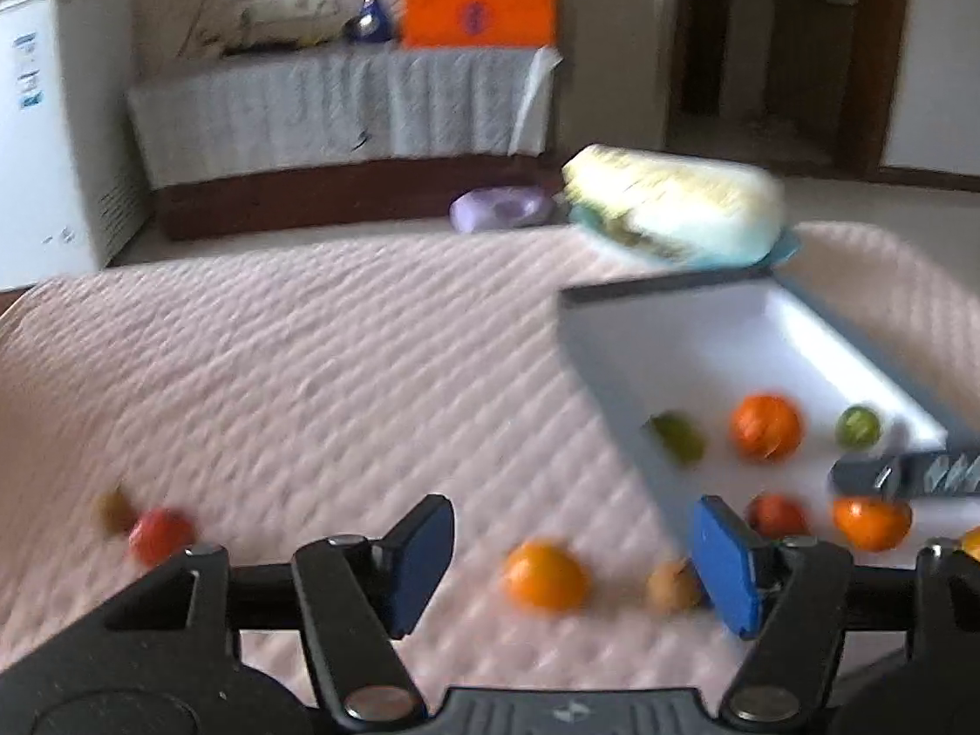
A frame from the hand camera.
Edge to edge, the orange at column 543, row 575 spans 0.036m.
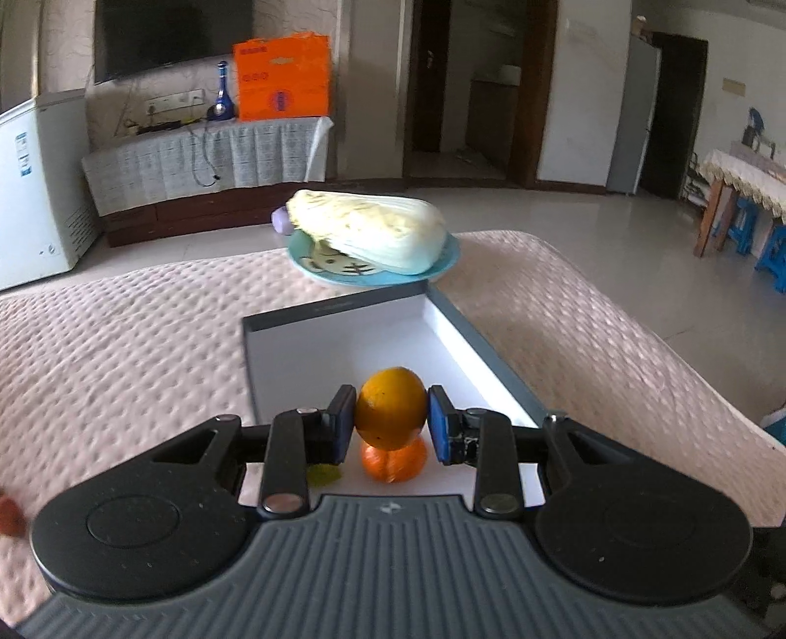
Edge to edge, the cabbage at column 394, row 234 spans 0.075m.
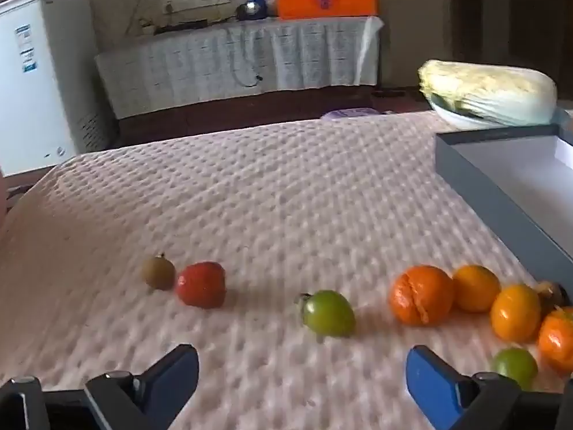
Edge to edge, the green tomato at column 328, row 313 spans 0.031m.
